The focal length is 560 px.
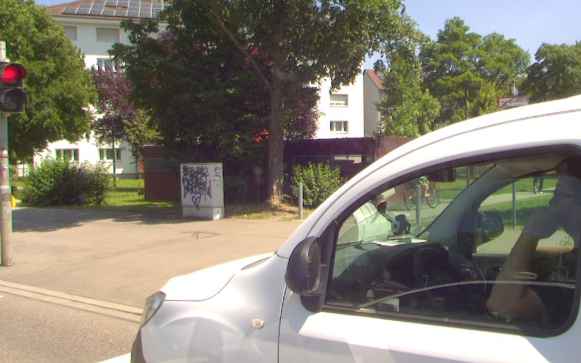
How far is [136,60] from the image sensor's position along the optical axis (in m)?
16.6

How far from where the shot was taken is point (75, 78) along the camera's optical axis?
32008 millimetres

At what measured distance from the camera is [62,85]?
30.7 meters

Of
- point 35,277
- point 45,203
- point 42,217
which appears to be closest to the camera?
point 35,277

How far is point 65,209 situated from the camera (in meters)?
18.2

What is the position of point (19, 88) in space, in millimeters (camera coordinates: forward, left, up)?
(8959, 4106, 1380)

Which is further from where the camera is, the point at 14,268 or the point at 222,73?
the point at 222,73

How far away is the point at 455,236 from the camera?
3.25m

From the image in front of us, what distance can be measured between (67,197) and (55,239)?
9603 millimetres

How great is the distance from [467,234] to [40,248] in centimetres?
914

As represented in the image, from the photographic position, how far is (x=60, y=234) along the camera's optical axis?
12.3 m

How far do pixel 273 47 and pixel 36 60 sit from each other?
72.3ft

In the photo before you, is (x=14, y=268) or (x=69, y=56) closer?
(x=14, y=268)

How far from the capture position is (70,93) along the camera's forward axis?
3045cm

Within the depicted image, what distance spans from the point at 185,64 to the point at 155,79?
987 millimetres

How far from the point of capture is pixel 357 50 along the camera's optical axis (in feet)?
52.9

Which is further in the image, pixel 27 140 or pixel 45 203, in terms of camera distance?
pixel 27 140

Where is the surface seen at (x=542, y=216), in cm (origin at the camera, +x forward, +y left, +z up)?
(179, -84, -11)

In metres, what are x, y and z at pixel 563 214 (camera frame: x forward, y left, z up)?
(1.82, -0.92, -0.11)

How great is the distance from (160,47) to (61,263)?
368 inches

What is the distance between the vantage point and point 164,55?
1713 centimetres

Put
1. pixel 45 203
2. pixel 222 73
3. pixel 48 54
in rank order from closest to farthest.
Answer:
pixel 222 73 < pixel 45 203 < pixel 48 54

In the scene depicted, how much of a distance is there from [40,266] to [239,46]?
28.7 ft
